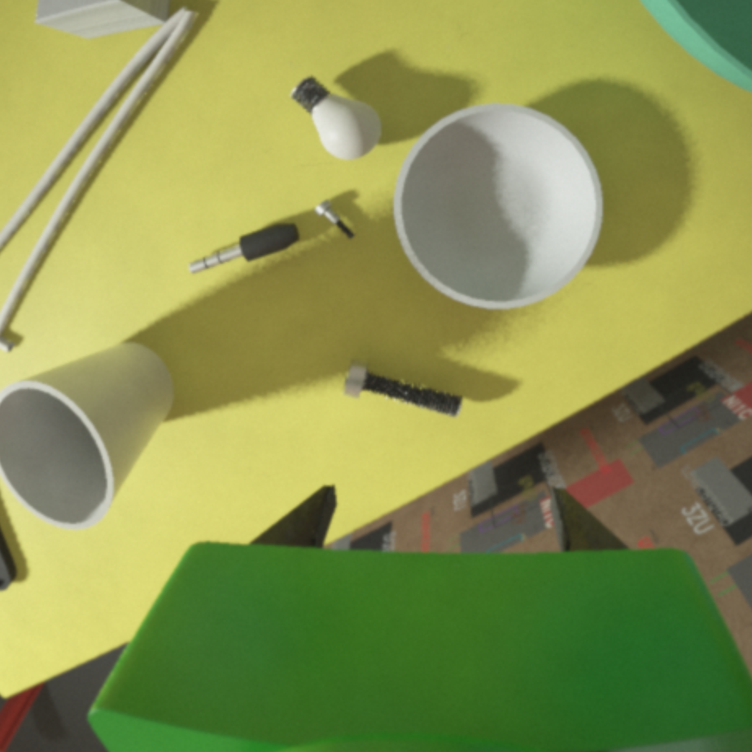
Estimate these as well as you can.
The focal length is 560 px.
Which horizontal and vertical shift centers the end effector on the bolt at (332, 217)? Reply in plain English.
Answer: Move the gripper 5.2 cm to the left and 7.4 cm up.
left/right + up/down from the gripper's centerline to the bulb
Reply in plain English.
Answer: Slide 4.4 cm to the left and 11.6 cm up.
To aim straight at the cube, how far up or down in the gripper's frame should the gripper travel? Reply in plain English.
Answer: About 18.2 cm up.
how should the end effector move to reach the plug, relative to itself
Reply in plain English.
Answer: 8.9 cm to the left, 6.4 cm up and 10.0 cm forward, relative to the hand.
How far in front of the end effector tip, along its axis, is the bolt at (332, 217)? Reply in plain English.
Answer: Something like 10.9 cm.
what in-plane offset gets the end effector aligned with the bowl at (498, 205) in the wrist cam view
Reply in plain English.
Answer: 2.2 cm to the right and 7.8 cm up.
